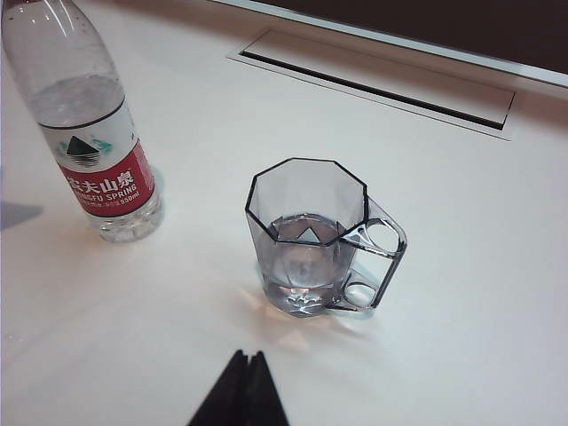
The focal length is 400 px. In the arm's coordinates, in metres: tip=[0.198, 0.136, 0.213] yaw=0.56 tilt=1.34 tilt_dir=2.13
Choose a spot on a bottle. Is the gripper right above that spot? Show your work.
Bottle: at (66, 77)
Where the gripper would land: below the picture
Gap right in the picture ≈ -0.132 m
Gap up in the picture ≈ 0.190 m
Picture right, in the arm's axes = (cos(yaw), sin(yaw)) = (cos(0.56), sin(0.56)) = (0.847, 0.531)
Picture up, in the arm's axes = (-sin(yaw), cos(yaw)) = (-0.531, 0.847)
Move = gap right × picture right + gap up × picture up = -0.132 × (0.847, 0.531) + 0.190 × (-0.531, 0.847) = (-0.213, 0.091) m
New position = tip + move = (0.198, 0.136) + (-0.213, 0.091) = (-0.015, 0.227) m
Distance to move = √((-0.213)² + 0.091²) = 0.232 m
Lined up (within 0.02 m)? 0.232 ≥ 0.02, so no
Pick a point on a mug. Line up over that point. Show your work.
Mug: at (311, 212)
Where the gripper would land: below the picture
Gap right in the picture ≈ 0.025 m
Gap up in the picture ≈ 0.180 m
Picture right, in the arm's axes = (cos(yaw), sin(yaw)) = (cos(0.56), sin(0.56)) = (0.847, 0.531)
Picture up, in the arm's axes = (-sin(yaw), cos(yaw)) = (-0.531, 0.847)
Move = gap right × picture right + gap up × picture up = 0.025 × (0.847, 0.531) + 0.180 × (-0.531, 0.847) = (-0.074, 0.166) m
New position = tip + move = (0.198, 0.136) + (-0.074, 0.166) = (0.124, 0.302) m
Distance to move = √((-0.074)² + 0.166²) = 0.182 m
Lined up before the move (within 0.02 m)? 0.182 ≥ 0.02, so no
